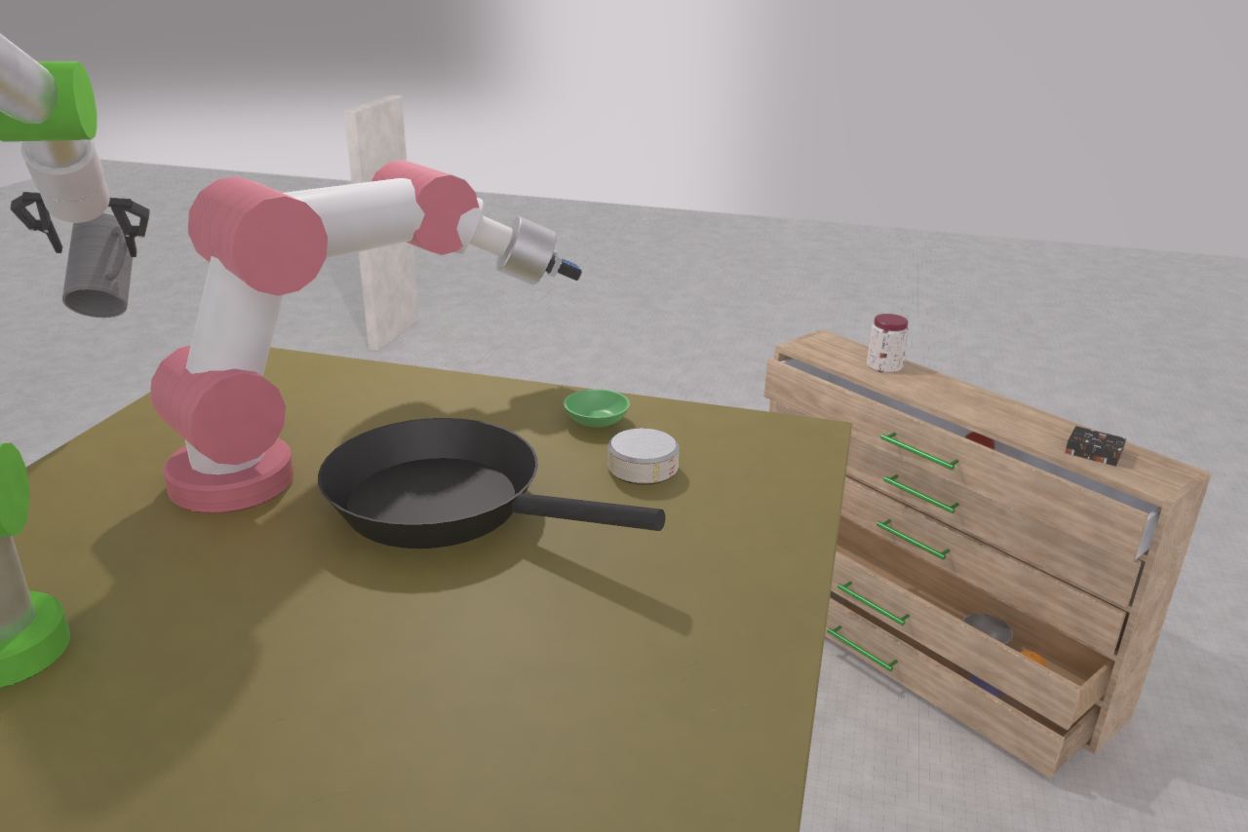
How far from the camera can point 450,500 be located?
1119 millimetres

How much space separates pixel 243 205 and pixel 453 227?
0.34 m

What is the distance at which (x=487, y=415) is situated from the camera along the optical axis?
4.334 feet

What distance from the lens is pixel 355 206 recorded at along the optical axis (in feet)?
3.80

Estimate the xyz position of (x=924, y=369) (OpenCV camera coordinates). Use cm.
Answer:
(66.8, -10.3, 221.3)

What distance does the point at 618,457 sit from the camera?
1160mm

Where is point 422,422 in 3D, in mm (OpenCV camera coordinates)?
(-244, 8, 1206)

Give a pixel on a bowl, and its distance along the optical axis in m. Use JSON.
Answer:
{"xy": [597, 407], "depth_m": 1.334}

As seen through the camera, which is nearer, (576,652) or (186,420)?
(576,652)

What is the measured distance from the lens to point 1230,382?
361.6cm

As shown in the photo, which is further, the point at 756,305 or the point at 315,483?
the point at 756,305

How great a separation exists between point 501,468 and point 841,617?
1.26m

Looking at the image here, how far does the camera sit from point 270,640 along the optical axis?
0.90m

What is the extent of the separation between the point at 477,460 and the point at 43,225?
58.6cm

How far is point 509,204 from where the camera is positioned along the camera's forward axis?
568.2 centimetres

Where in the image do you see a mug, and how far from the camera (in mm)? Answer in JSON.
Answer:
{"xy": [97, 269], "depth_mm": 1243}

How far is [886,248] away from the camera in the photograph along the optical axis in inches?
198.14

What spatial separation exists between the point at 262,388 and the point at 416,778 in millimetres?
495
